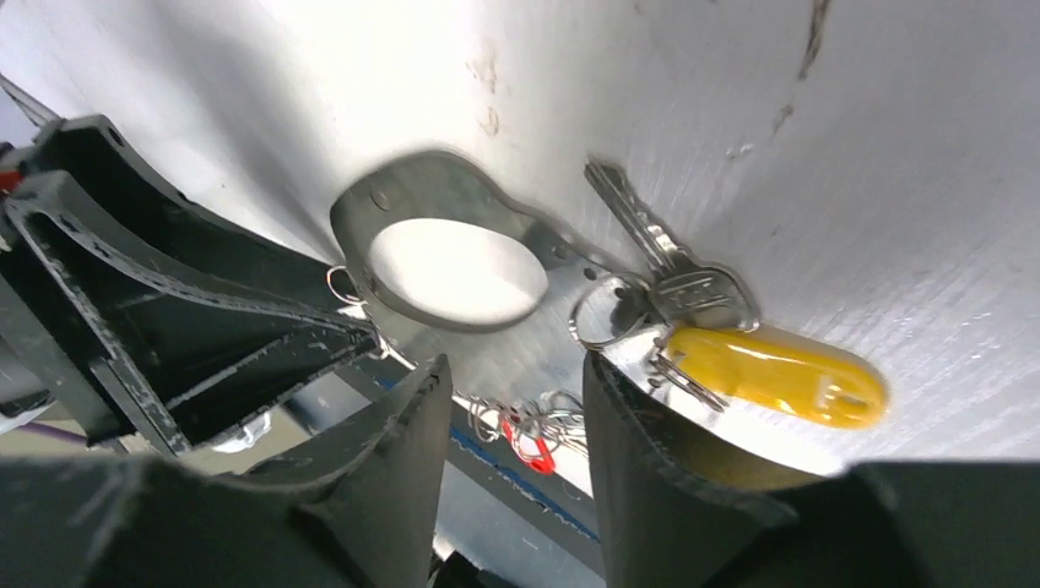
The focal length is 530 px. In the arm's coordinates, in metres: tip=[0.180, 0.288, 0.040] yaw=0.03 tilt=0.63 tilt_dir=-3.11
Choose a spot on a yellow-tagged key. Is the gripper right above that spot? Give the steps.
Yellow-tagged key: pixel (770, 368)
Where the gripper would land: (567, 303)
Gap right in the image: about 0.058 m
Gap up in the image: about 0.019 m, after correcting for the viewing angle (in raw pixels, the point is below the landing spot)
Image right, in the arm's axes = (cos(yaw), sin(yaw)) = (cos(0.03), sin(0.03)) = (1.000, 0.030)
Image up, in the arm's axes = (-sin(yaw), cos(yaw)) = (-0.030, 1.000)
Move = gap right * image right + gap up * image up = 0.058 * (1.000, 0.030) + 0.019 * (-0.030, 1.000) = (0.057, 0.021) m
Goal = tip + move = (0.180, 0.288) + (0.057, 0.021) = (0.237, 0.309) m
Length of the move = sqrt(0.057^2 + 0.021^2) = 0.061 m
Lined up (within 0.02 m)? 0.061 >= 0.02, so no
